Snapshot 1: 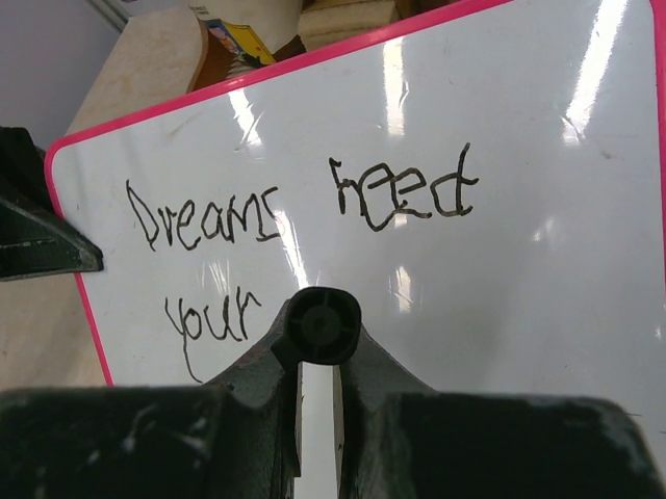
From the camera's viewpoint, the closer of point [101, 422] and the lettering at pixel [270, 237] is point [101, 422].
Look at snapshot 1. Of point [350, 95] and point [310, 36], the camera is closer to point [350, 95].
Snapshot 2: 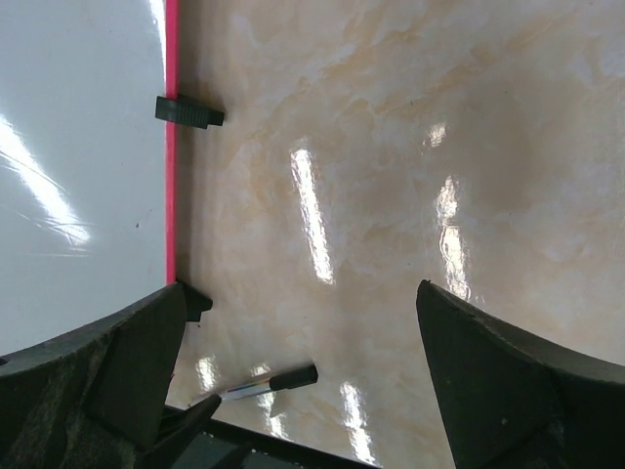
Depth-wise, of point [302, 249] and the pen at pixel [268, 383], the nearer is point [302, 249].
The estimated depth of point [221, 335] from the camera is 319 mm.
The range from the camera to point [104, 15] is 207 mm.
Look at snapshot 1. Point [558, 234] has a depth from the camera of 164 mm.
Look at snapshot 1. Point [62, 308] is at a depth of 495 mm.
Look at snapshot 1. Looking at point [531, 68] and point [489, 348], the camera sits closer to point [531, 68].
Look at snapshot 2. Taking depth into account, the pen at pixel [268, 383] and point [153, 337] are 202 mm apart.
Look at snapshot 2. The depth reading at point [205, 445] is 378 mm.
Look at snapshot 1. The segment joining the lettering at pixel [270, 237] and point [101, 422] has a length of 190 mm.
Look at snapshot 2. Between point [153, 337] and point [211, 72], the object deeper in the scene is point [211, 72].
